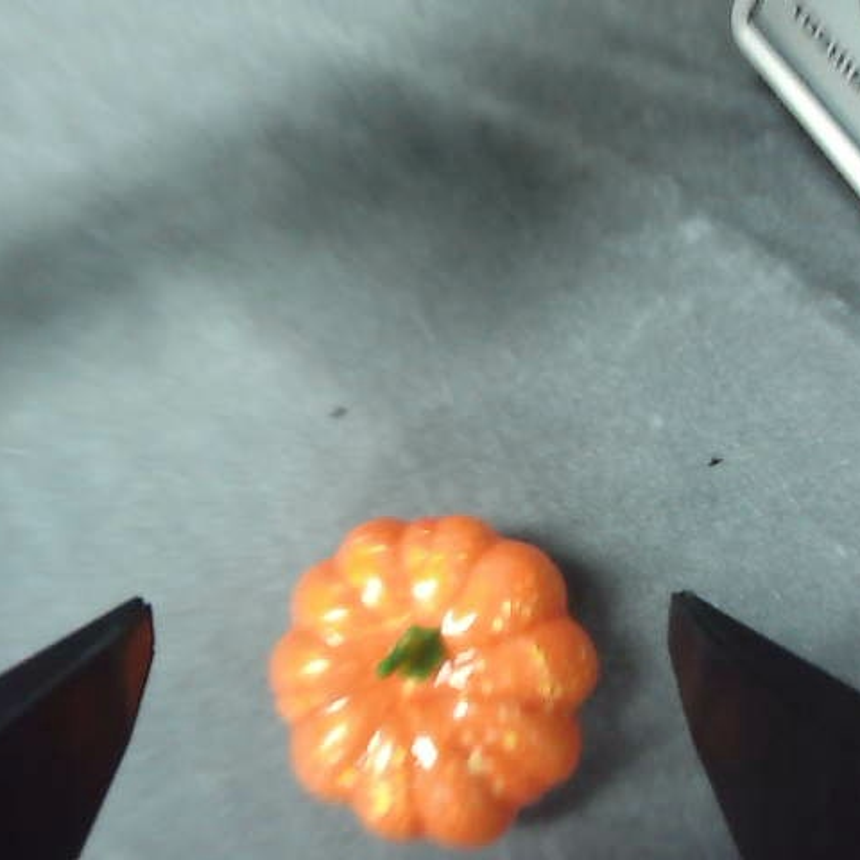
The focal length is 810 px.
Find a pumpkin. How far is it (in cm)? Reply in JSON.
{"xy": [436, 701], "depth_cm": 19.4}
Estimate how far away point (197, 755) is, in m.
0.245
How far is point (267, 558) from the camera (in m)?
0.261
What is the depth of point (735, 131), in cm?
28.5
